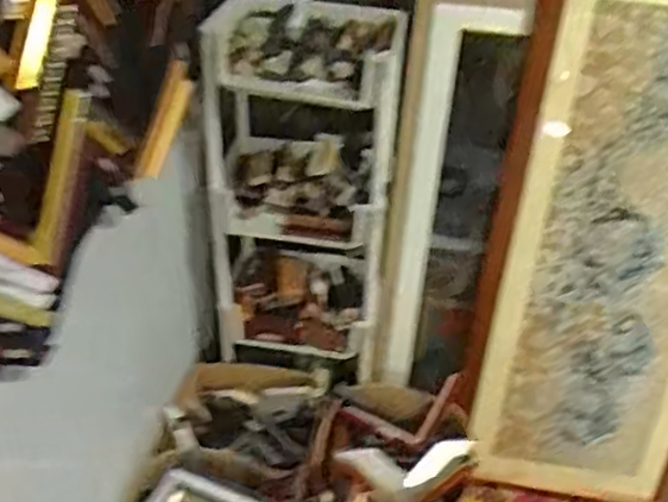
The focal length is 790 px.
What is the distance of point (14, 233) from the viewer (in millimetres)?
768

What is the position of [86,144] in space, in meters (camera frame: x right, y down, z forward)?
(-0.298, -0.128, 0.952)

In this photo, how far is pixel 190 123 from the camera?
130.4 centimetres

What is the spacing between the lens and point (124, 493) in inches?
53.97

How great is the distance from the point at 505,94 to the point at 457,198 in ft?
0.959

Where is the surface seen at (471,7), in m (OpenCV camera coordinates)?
(0.239, -0.422, 1.382)

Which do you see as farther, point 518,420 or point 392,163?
point 518,420

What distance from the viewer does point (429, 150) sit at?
1.547 metres

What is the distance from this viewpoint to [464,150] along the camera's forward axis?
1.747 m

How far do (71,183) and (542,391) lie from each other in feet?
3.524

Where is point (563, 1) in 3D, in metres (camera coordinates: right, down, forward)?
(0.396, -0.428, 1.367)

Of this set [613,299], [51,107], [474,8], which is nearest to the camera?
[51,107]

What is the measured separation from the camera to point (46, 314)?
872 mm

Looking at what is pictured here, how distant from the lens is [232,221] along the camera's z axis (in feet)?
4.818

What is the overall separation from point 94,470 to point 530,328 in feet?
2.869

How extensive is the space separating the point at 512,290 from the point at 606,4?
562 mm

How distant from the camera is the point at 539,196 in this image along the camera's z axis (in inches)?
58.69

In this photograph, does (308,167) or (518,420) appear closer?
(308,167)

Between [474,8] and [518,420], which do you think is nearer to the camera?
[474,8]

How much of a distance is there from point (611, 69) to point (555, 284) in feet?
1.386

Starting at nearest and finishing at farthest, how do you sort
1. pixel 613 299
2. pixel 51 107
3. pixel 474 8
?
pixel 51 107 → pixel 474 8 → pixel 613 299

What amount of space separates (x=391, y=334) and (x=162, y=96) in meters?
0.736

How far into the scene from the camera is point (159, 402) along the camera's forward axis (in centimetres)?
148.8
